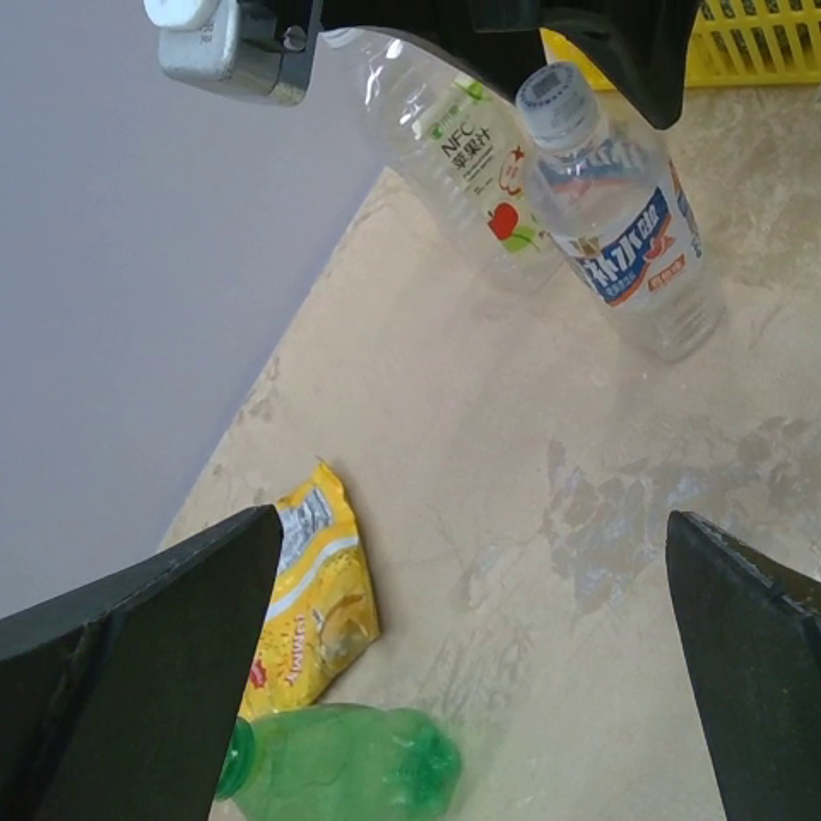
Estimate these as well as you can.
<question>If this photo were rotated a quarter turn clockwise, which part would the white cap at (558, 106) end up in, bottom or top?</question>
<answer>bottom</answer>
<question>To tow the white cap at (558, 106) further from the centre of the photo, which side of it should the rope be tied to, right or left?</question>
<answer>right</answer>
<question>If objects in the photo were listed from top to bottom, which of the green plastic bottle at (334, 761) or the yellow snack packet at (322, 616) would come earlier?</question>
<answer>the yellow snack packet</answer>
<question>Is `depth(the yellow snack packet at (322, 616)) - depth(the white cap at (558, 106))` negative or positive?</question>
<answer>positive</answer>
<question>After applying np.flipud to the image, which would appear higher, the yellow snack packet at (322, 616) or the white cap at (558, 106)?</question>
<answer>the yellow snack packet</answer>
